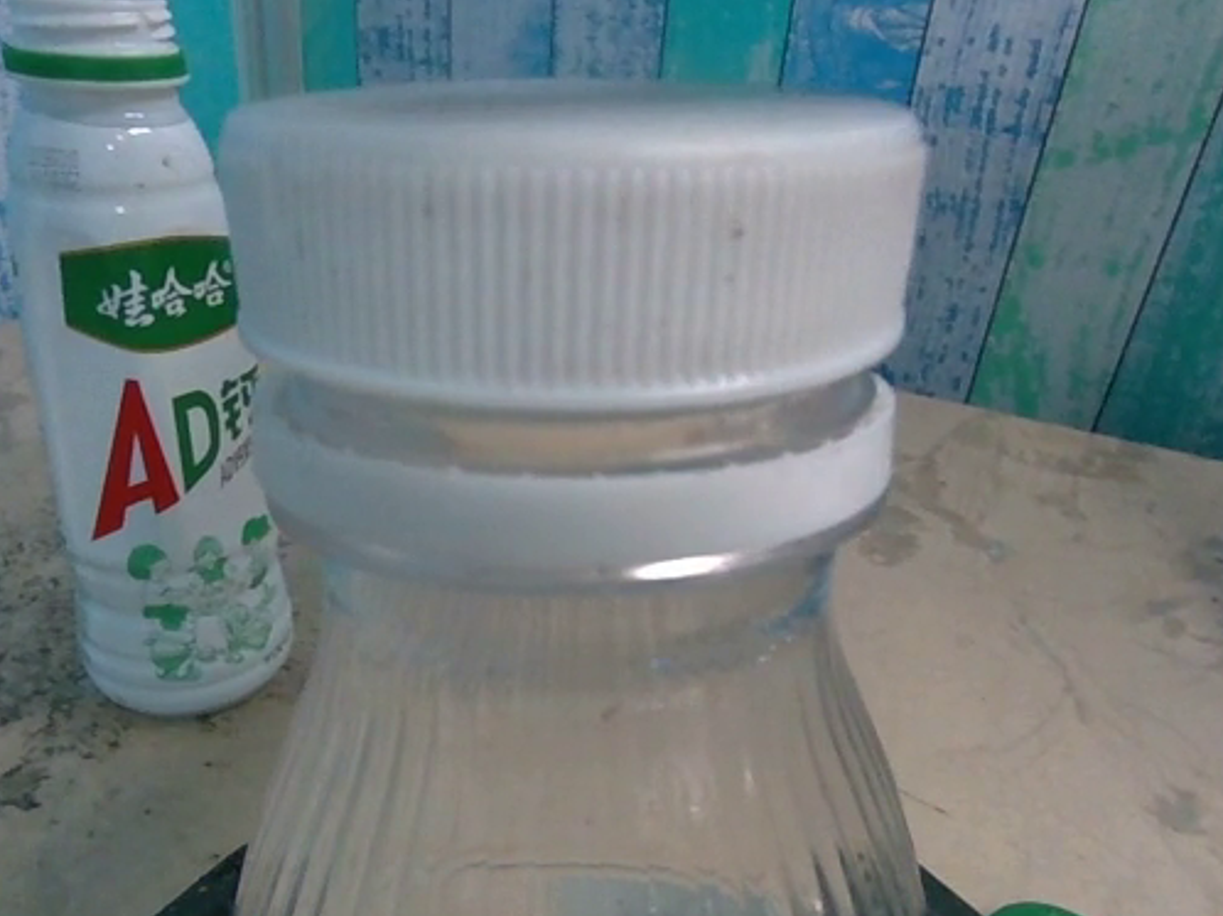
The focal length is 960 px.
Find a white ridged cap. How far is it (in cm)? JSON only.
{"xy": [583, 246], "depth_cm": 5.3}
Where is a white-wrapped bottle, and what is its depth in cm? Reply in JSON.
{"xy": [146, 376], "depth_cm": 24.4}
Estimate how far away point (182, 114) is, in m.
0.236
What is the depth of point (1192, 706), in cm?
34.9
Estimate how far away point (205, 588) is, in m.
0.281
